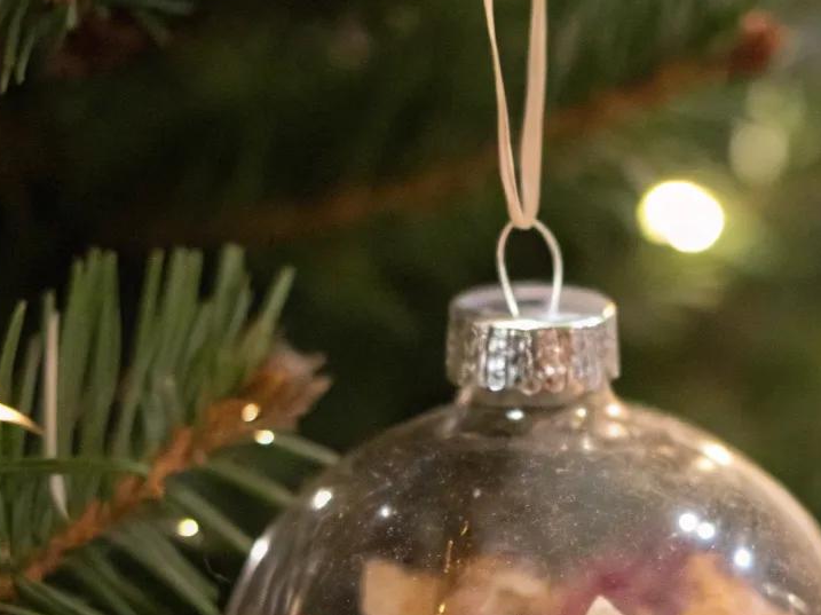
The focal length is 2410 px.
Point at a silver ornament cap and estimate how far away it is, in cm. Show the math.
Pixel: (531, 343)
Edges: (448, 341), (616, 343)
Apparent span = √((616 - 448)² + (343 - 341)²) = 168 px
Physical span ≈ 2.0 cm
Distance from the camera = focal length × physical span / apparent span = 2410 × 2.0 / 168 = 28.7 cm
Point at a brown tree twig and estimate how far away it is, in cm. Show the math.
Pixel: (481, 165)
Edges: (133, 239), (781, 44)
Apparent span = √((781 - 133)² + (239 - 44)²) = 677 px
Physical span ≈ 10.4 cm
Distance from the camera = focal length × physical span / apparent span = 2410 × 10.4 / 677 = 37.0 cm
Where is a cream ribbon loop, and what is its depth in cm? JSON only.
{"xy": [535, 37], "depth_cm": 29.2}
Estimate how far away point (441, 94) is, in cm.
37.7
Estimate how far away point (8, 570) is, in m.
0.28
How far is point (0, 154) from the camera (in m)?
0.36
